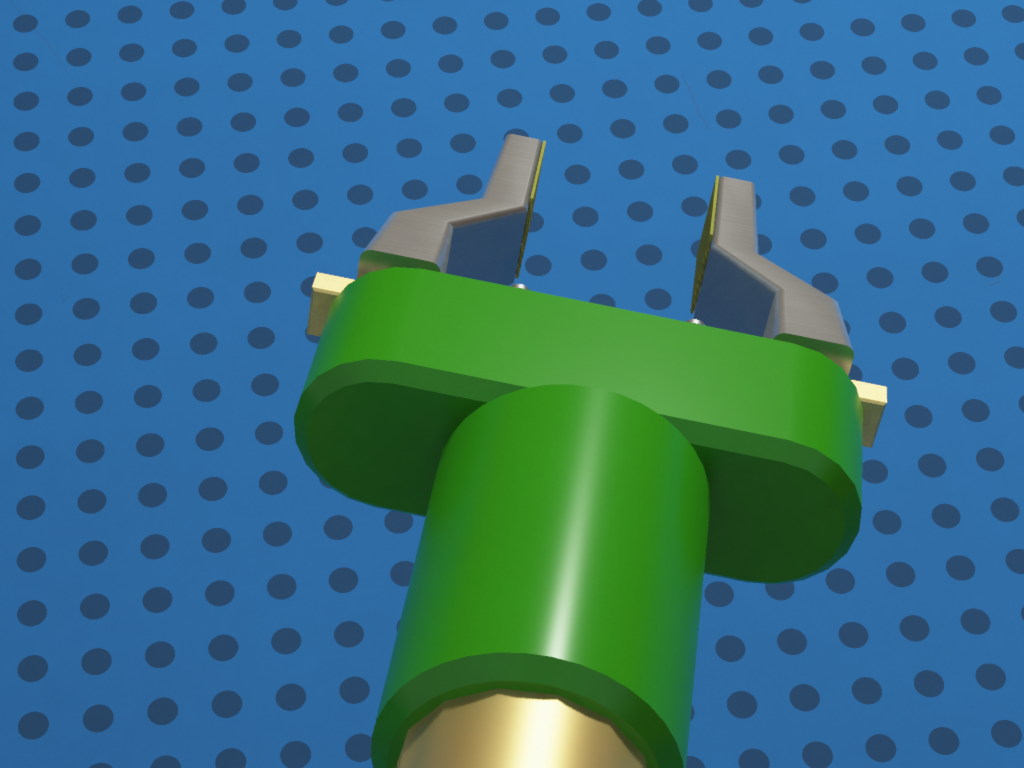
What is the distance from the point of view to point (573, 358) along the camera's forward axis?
1.366 ft

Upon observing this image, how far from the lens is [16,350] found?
82.2 centimetres

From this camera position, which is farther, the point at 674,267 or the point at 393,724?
the point at 674,267

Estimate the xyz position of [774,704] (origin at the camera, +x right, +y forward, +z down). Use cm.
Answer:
(8.5, 74.5, 10.4)

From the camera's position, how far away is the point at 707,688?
0.75 m

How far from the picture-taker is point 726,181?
19.13 inches

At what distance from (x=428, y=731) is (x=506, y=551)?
34 millimetres

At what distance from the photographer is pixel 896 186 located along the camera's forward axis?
0.87 m

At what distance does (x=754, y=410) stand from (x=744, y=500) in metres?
0.02

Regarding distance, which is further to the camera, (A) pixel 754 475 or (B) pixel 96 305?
(B) pixel 96 305

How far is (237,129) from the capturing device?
34.75 inches

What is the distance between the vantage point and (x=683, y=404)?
1.347 feet

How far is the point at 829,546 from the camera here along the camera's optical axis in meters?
0.42

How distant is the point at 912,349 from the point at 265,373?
0.763 feet

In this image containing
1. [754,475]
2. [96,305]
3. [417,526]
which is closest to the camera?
[754,475]

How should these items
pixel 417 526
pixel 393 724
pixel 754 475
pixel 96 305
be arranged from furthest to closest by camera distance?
pixel 96 305 → pixel 417 526 → pixel 754 475 → pixel 393 724

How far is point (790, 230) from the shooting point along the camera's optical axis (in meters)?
0.86

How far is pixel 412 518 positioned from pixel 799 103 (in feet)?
0.79

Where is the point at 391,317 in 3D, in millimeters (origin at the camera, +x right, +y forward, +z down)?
(-22, 418, -12)

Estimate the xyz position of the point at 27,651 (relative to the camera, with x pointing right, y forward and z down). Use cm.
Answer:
(-15.9, 75.3, 8.8)

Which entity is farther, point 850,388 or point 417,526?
point 417,526

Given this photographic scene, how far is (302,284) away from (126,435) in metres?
0.09
